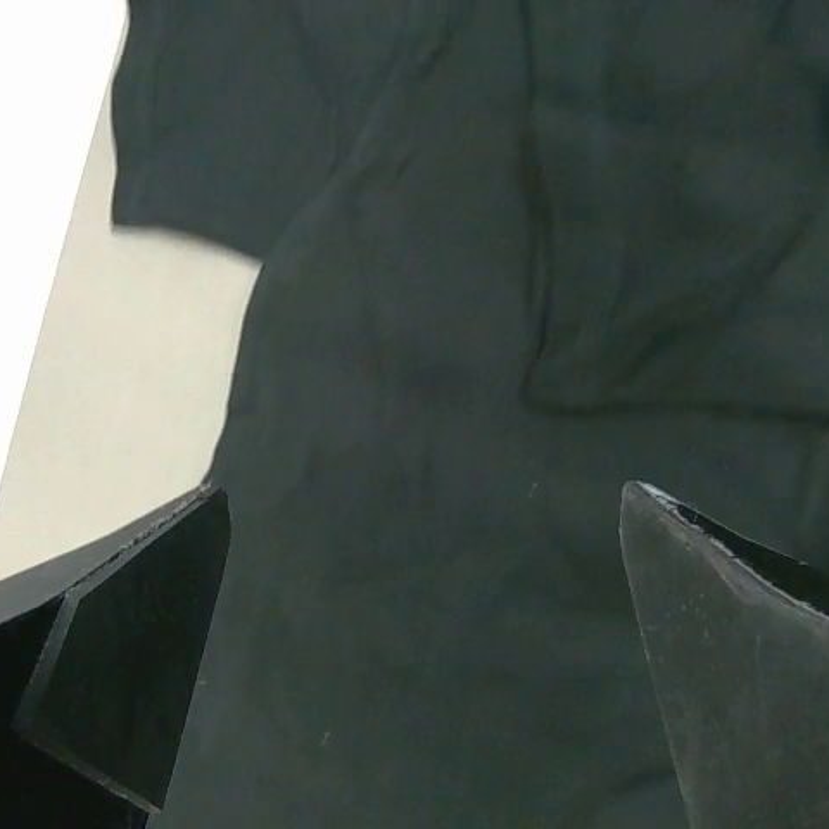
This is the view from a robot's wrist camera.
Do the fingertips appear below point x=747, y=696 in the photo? No.
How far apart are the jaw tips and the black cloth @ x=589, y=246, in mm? I'd put it at 114 mm.
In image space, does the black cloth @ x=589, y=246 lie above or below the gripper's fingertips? The black cloth @ x=589, y=246 appears above the gripper's fingertips in the image.
